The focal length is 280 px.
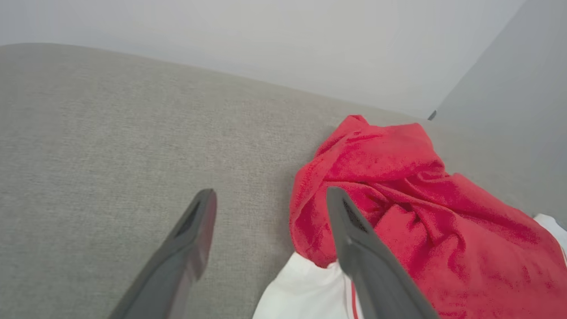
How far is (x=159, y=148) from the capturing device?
27.4cm

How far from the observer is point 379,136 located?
306mm

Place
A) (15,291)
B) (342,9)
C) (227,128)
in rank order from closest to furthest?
(15,291), (227,128), (342,9)

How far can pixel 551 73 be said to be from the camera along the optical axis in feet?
2.547

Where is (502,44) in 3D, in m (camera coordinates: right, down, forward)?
(0.557, -0.292, 0.706)

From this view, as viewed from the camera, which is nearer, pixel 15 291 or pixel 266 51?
pixel 15 291

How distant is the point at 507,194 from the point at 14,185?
0.578 m

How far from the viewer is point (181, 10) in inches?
20.69

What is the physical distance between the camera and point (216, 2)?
0.521 meters

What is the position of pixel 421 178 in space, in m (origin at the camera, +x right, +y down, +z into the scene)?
(0.149, 0.021, 0.300)

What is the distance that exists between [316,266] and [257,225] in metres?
0.063

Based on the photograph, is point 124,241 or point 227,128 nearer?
point 124,241

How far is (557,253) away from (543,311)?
0.085 m

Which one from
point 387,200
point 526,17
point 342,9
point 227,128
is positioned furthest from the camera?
point 526,17

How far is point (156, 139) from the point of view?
282 millimetres

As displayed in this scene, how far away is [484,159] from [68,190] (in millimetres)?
558

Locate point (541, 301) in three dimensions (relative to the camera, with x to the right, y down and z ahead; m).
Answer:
(0.263, 0.144, 0.268)

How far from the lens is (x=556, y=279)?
0.286 meters

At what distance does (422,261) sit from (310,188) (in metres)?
0.118

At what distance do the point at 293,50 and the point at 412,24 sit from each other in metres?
0.251

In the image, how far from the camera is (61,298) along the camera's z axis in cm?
17.2

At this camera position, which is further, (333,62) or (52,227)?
(333,62)

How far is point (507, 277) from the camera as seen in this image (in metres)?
0.263
